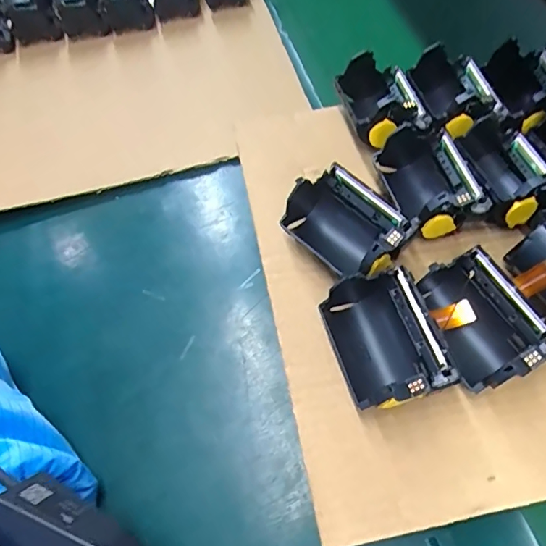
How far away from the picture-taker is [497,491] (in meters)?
0.240

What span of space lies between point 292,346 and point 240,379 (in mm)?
66

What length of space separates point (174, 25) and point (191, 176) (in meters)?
0.178

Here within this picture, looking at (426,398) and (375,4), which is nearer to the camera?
(426,398)

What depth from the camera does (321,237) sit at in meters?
0.315

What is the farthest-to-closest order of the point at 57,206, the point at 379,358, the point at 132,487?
the point at 57,206
the point at 132,487
the point at 379,358

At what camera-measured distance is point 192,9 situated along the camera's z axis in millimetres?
492

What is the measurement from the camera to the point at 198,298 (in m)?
0.361

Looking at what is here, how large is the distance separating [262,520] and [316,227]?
0.611 feet

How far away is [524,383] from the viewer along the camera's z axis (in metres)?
0.266

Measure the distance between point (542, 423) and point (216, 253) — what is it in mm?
250

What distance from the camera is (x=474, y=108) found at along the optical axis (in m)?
0.319

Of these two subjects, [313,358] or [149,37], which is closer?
[313,358]

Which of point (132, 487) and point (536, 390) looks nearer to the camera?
point (536, 390)

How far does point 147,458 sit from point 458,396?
19.6cm

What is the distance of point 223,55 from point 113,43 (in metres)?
0.113

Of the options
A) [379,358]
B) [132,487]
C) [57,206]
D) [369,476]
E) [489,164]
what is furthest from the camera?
[57,206]

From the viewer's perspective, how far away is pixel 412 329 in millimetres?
258

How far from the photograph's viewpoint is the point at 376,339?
274mm

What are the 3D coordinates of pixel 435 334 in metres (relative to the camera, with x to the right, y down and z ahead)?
(0.085, 0.032, 0.244)

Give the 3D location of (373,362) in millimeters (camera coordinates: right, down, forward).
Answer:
(58, 51, 270)

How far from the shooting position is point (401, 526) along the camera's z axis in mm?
234

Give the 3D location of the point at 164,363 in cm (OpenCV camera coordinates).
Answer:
(-7.7, 6.4, 33.5)
